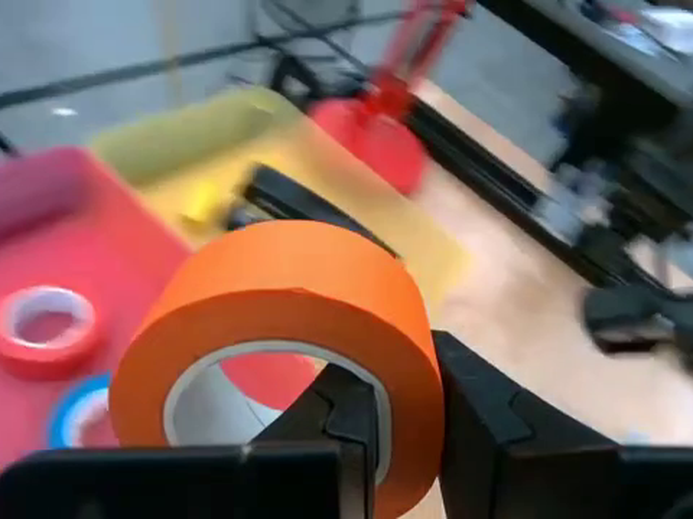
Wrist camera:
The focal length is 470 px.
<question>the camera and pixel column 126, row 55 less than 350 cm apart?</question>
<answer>Yes</answer>
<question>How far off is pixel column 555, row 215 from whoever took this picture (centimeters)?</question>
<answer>That's 57 cm.</answer>
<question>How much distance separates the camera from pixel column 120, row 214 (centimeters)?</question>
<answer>The camera is 32 cm from pixel column 120, row 214.</answer>
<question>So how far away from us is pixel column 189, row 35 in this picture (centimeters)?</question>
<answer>226 cm, roughly.</answer>
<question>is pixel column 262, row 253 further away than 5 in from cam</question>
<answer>No</answer>
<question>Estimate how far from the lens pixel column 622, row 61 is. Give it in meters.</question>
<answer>Somewhere near 0.71 m.</answer>
